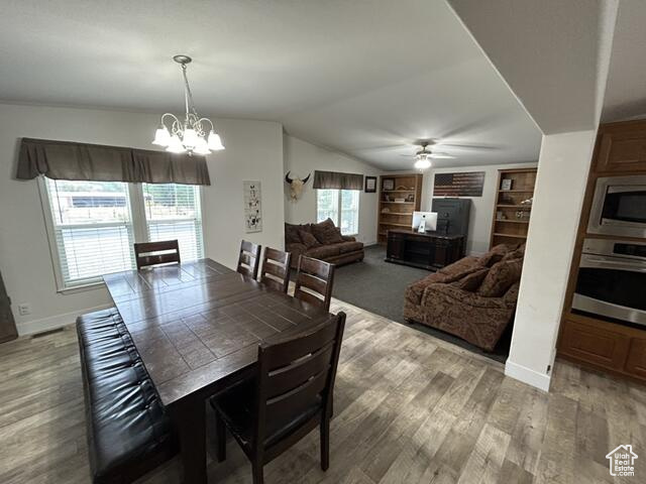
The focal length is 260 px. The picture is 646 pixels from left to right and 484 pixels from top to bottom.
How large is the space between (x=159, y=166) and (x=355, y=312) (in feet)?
10.2

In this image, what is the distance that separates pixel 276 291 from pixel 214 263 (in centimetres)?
111

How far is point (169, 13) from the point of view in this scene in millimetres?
1473

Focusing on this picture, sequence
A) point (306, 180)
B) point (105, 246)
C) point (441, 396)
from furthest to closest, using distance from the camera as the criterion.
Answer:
point (306, 180) → point (105, 246) → point (441, 396)

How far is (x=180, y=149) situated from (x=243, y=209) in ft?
7.48

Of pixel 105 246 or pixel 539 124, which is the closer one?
pixel 539 124

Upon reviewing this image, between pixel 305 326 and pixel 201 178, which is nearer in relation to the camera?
pixel 305 326

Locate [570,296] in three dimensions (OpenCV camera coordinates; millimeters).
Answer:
(2172, 482, 2285)

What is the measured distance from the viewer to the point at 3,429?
1.66 m

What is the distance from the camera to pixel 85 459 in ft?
4.89

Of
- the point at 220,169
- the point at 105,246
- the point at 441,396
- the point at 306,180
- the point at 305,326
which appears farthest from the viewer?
the point at 306,180

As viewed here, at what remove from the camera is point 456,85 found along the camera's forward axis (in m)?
2.67

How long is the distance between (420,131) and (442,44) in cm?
215

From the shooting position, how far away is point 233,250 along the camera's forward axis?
4.18m

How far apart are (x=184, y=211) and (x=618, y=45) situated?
4.24 meters

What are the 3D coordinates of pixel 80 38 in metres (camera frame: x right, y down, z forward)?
(-1.51, -1.27, 1.63)

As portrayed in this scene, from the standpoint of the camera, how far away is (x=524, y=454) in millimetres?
1536

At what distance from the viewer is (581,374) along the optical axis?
2.22 meters

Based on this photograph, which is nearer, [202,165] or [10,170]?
[10,170]

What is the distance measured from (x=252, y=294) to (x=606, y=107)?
300cm

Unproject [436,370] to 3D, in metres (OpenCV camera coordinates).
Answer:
(0.99, 1.12, 2.27)

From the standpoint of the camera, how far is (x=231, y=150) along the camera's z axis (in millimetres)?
3924

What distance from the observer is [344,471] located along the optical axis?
143 centimetres
